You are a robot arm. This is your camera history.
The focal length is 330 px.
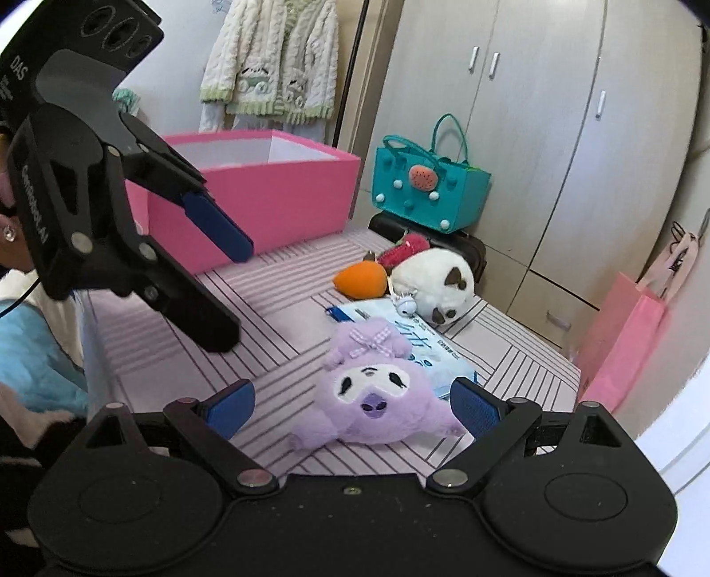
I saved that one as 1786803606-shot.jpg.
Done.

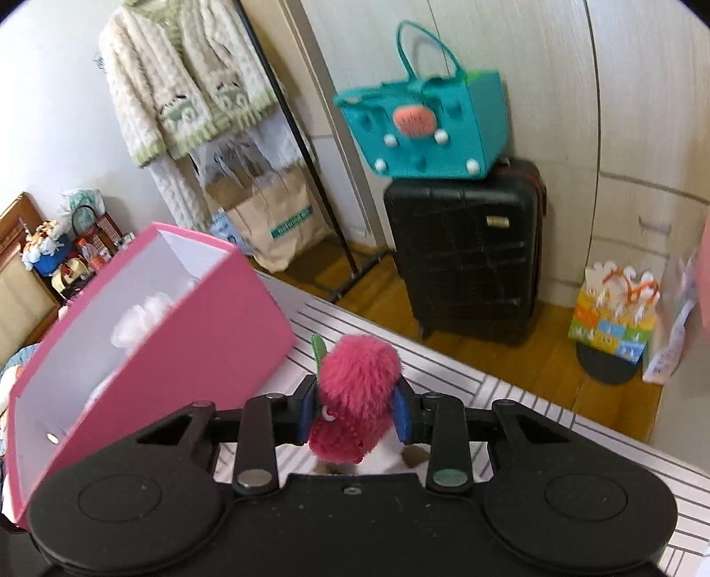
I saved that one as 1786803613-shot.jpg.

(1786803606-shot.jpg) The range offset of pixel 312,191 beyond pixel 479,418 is 10.9 inches.
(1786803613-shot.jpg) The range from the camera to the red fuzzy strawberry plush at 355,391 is 4.9 inches.
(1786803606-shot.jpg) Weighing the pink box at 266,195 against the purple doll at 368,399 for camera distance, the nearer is the purple doll.
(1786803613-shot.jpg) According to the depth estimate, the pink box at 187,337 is 7.9 inches from the camera.
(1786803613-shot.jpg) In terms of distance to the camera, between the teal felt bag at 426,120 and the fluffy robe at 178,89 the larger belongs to the fluffy robe.
